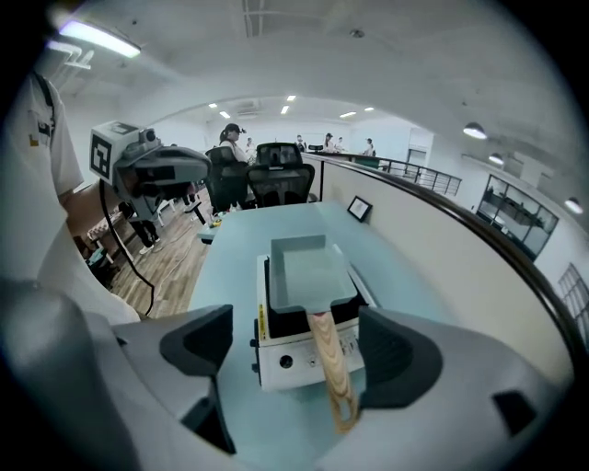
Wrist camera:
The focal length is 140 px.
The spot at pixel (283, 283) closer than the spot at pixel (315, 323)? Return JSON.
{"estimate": false}
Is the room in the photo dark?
No, it's brightly lit.
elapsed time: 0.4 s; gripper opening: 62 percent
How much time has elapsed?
The elapsed time is 0.4 s.
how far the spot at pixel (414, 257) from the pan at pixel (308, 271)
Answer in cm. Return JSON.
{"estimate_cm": 46.9}
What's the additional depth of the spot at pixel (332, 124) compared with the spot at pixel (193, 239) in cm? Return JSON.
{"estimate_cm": 281.0}
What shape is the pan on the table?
The pan is square with rounded corners.
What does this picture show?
A wide-angle view from a gripper shows a square pan with a wooden handle on a white cooker on a pale blue-green table, with office chairs and people in the room behind.
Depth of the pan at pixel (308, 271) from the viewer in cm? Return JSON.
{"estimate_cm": 33.2}
